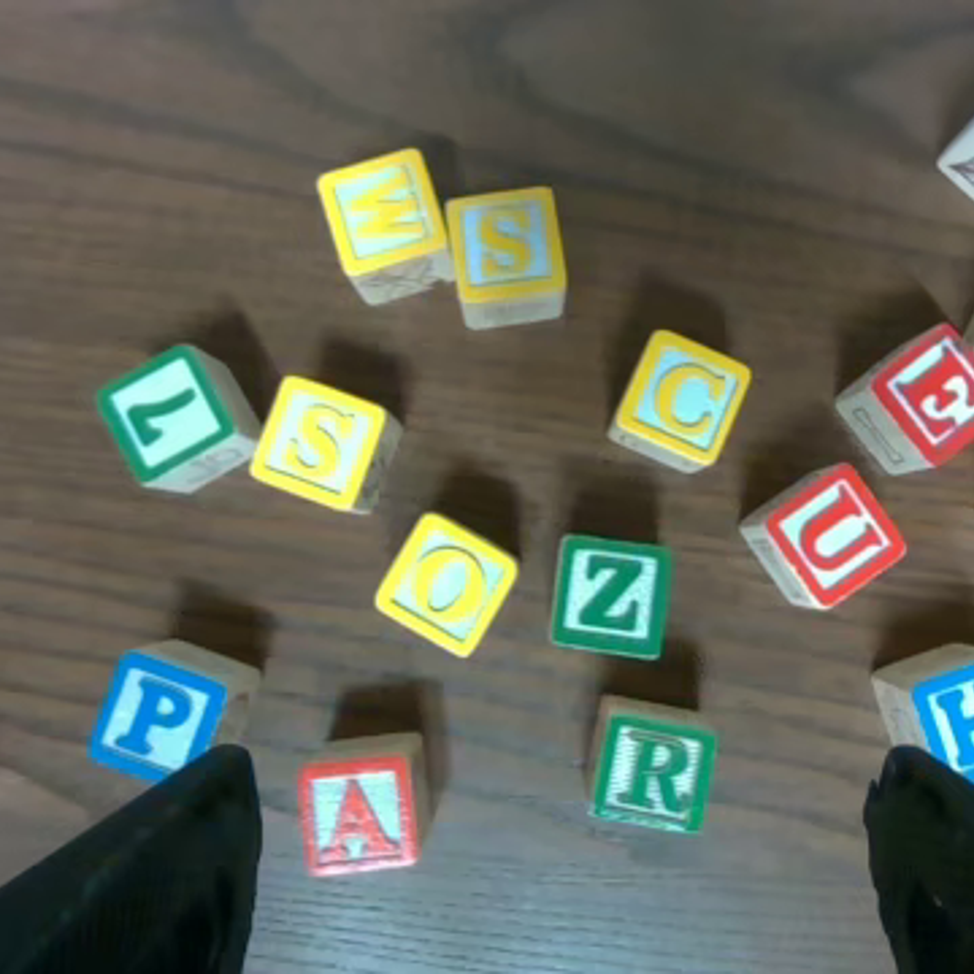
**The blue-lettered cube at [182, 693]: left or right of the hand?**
That's left.

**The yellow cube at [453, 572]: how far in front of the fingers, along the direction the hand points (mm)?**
130 mm from the fingertips.

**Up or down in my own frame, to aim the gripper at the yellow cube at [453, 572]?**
For pointing at the yellow cube at [453, 572], the required vertical shift in the gripper's frame is down.

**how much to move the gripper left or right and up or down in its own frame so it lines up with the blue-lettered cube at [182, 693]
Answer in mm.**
The gripper should go 98 mm left and 78 mm down.

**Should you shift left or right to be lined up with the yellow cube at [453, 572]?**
Pretty sure it's left.

